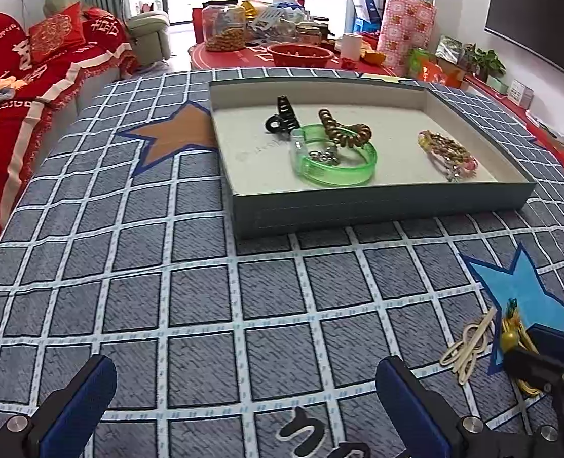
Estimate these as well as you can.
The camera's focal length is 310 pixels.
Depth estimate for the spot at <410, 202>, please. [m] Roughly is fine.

0.20

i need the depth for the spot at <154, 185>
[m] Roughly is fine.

0.23

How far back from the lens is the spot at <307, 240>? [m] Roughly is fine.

0.20

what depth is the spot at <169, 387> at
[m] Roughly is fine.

0.13

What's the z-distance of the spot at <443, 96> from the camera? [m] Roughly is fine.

0.47

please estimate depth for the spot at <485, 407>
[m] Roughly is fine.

0.12

